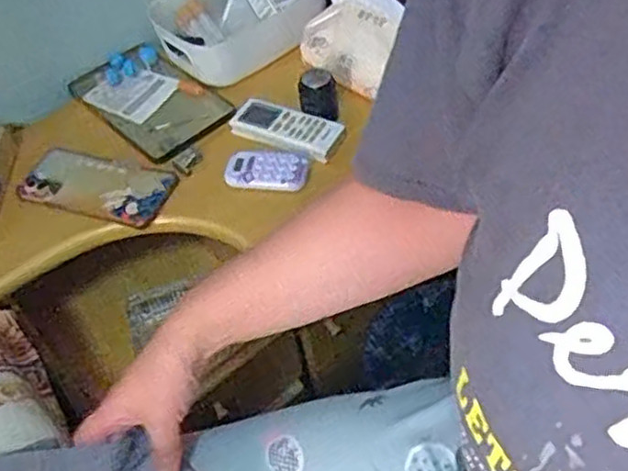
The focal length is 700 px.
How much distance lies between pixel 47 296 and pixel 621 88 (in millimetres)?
767

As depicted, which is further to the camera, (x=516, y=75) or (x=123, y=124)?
(x=123, y=124)

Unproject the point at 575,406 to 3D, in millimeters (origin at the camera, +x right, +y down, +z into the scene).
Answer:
(84, 55, 226)

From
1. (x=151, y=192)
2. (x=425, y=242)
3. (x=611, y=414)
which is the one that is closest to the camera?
(x=611, y=414)

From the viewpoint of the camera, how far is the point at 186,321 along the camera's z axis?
481mm

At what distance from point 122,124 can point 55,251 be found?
0.185 metres

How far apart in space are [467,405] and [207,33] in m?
0.684

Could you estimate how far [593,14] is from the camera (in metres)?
0.217

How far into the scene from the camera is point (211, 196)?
0.735m

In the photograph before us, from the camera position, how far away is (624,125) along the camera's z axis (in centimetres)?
21.0

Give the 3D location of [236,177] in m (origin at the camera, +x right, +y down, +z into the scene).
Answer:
(-0.080, -0.060, 0.719)

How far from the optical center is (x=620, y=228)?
21.4 centimetres

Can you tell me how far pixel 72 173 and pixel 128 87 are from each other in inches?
6.37

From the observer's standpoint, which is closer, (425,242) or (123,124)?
(425,242)

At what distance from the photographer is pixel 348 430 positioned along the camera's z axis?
496 mm

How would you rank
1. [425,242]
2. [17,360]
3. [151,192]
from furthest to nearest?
[151,192], [17,360], [425,242]

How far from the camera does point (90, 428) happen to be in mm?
492

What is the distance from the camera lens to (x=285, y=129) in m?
0.750

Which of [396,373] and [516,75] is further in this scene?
[396,373]

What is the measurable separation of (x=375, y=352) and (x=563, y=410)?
0.651m

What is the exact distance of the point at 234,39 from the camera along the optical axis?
810mm

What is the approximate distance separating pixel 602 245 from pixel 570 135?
36mm

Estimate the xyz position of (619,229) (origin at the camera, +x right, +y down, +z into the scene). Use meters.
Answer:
(0.092, -0.002, 0.214)
